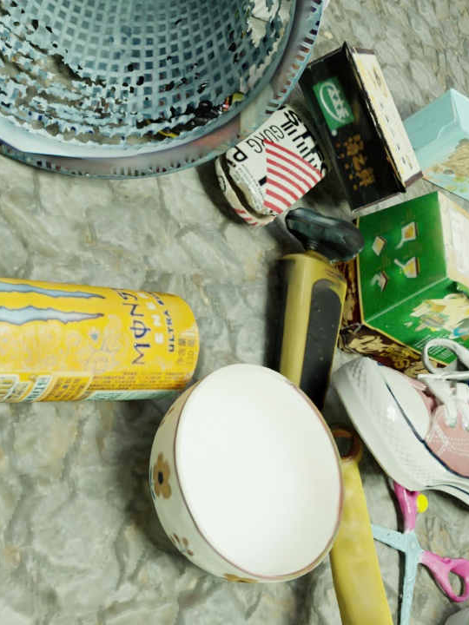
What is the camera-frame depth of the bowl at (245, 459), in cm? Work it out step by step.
Edges: (246, 363), (246, 583)
Physical span parallel to the image plane ≈ 11.8 cm
Apparent span = 583 − 363 = 220 px
Focal length ≈ 800 px
Distance = focal length × physical span ÷ apparent span = 800 × 11.8 ÷ 220 = 42.9 cm
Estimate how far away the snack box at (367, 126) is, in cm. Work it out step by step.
Edges: (328, 53), (388, 199)
Physical span parallel to the image plane ≈ 12.0 cm
Apparent span = √((388 − 328)² + (199 − 53)²) = 158 px
Distance = focal length × physical span ÷ apparent span = 800 × 12.0 ÷ 158 = 60.8 cm
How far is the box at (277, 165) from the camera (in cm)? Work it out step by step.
Edges: (227, 203), (315, 133)
Physical span parallel to the image plane ≈ 8.3 cm
Apparent span = √((315 − 227)² + (203 − 133)²) = 112 px
Distance = focal length × physical span ÷ apparent span = 800 × 8.3 ÷ 112 = 59.3 cm
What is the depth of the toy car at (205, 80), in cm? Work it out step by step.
Edges: (197, 0), (197, 136)
Physical span parallel to the image plane ≈ 9.5 cm
Apparent span = 136 − 0 = 136 px
Distance = focal length × physical span ÷ apparent span = 800 × 9.5 ÷ 136 = 55.9 cm
